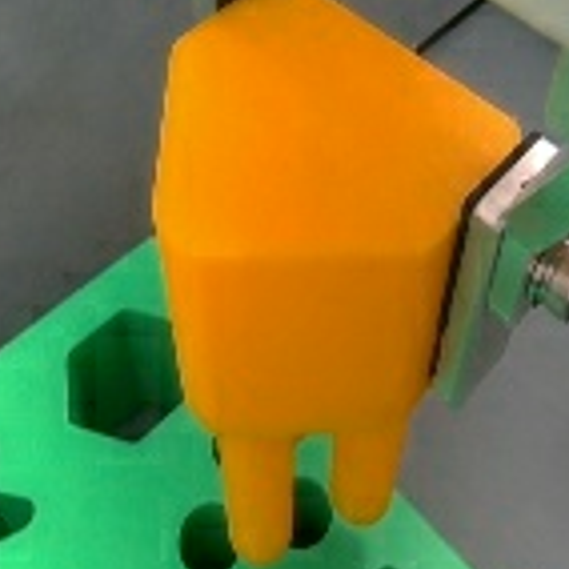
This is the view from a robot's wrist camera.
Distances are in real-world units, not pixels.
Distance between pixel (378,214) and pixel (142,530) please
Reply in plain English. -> Estimated: 142 millimetres.
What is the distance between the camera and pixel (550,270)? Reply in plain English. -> 103 millimetres from the camera.
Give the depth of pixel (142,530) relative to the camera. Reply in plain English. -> Looks like 212 millimetres.
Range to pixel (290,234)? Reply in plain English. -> I'd estimate 105 millimetres.
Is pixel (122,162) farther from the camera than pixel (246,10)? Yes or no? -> yes
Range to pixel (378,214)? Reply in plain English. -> Close to 107 millimetres.
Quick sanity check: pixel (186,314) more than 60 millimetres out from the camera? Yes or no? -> yes
